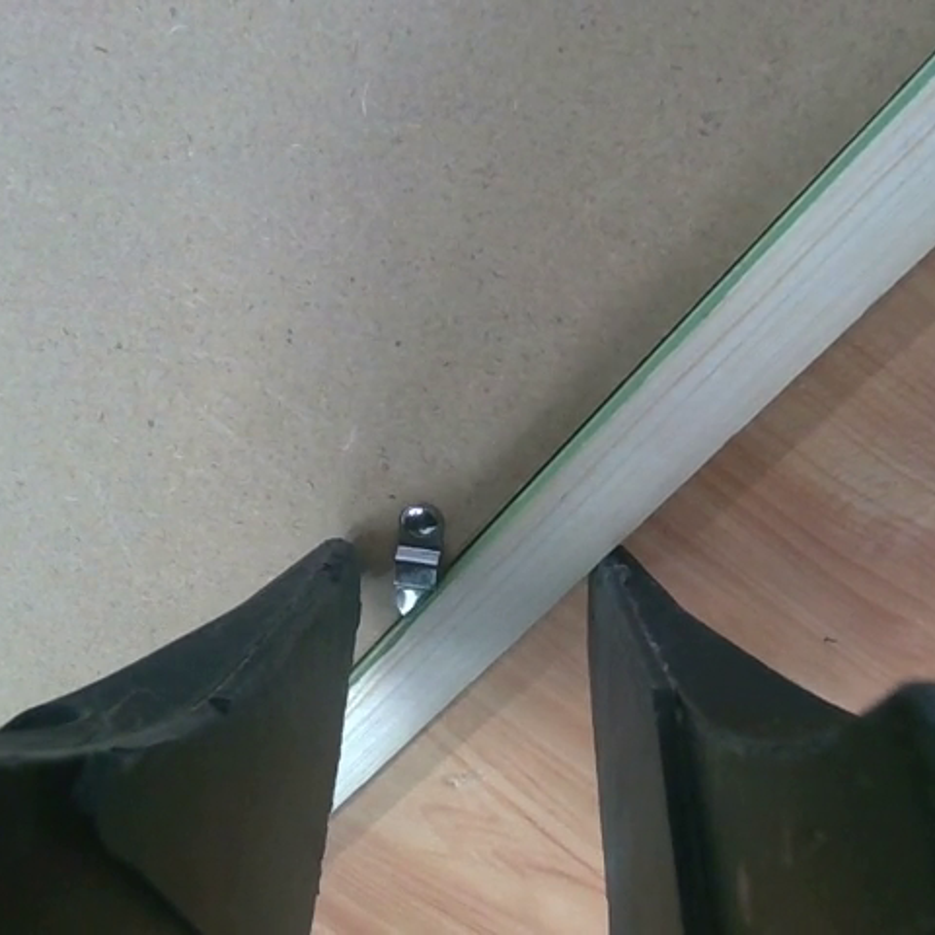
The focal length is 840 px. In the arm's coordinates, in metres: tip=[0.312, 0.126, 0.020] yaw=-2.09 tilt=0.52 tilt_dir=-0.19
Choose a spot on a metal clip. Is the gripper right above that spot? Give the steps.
Metal clip: pixel (419, 550)
Where the gripper would land: (460, 563)
Gap right in the picture: about -0.007 m
Gap up in the picture: about 0.004 m
Picture right, in the arm's axes = (cos(yaw), sin(yaw)) = (cos(-2.09), sin(-2.09)) = (-0.496, -0.868)
Picture up, in the arm's axes = (-sin(yaw), cos(yaw)) = (0.868, -0.496)
Move = gap right * picture right + gap up * picture up = -0.007 * (-0.496, -0.868) + 0.004 * (0.868, -0.496) = (0.007, 0.004) m
Goal = tip + move = (0.312, 0.126) + (0.007, 0.004) = (0.319, 0.130) m
Distance to move = sqrt(0.007^2 + 0.004^2) = 0.008 m
Lined up (within 0.02 m)? 0.008 < 0.02, so yes
